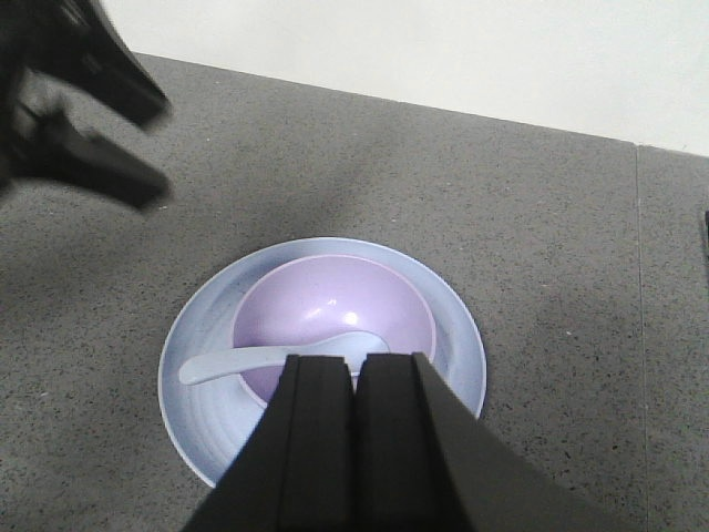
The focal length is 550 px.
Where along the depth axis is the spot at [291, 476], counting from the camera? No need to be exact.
8 centimetres

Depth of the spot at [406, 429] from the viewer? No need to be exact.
9 centimetres

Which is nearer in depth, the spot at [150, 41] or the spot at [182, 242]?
The spot at [182, 242]

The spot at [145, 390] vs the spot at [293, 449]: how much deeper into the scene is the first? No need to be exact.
31 centimetres

